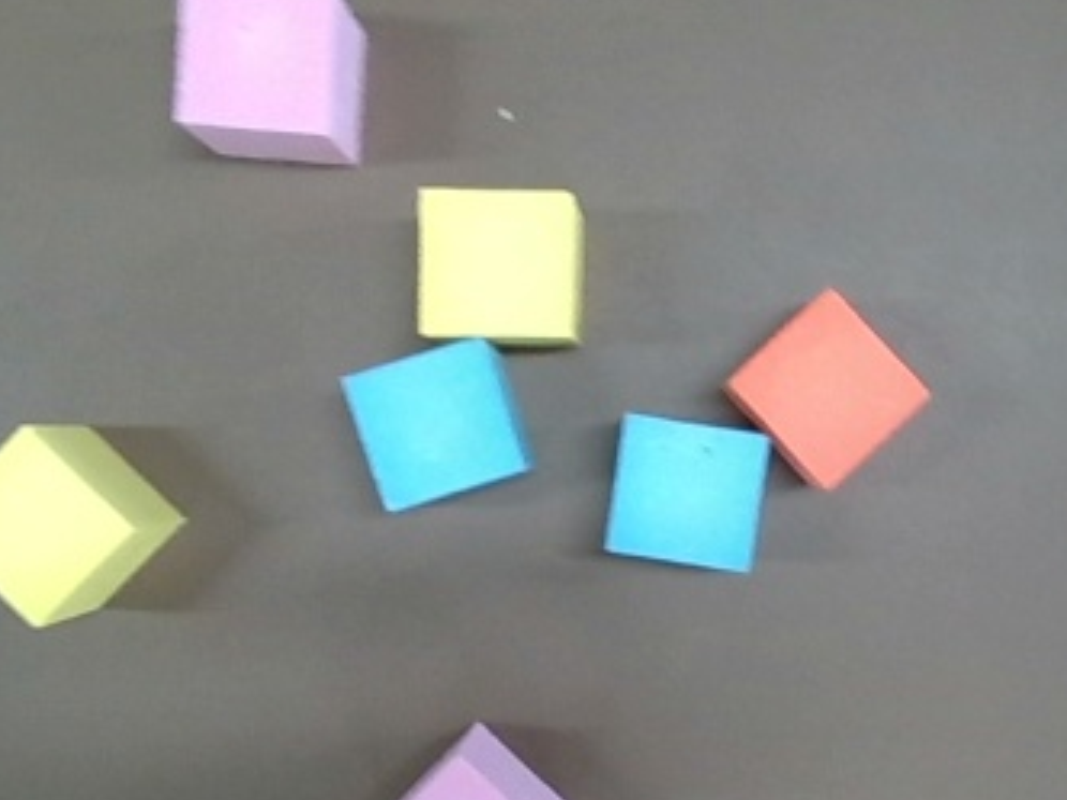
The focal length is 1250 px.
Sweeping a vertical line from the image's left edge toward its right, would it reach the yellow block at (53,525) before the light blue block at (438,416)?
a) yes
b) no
a) yes
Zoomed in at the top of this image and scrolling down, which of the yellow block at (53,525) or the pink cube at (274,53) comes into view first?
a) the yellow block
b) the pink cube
b) the pink cube
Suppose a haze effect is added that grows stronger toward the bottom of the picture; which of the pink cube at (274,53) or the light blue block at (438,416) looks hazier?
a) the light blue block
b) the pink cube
a) the light blue block
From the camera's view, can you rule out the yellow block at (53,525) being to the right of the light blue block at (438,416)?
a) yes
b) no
a) yes
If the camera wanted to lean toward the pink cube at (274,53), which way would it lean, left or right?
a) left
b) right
a) left
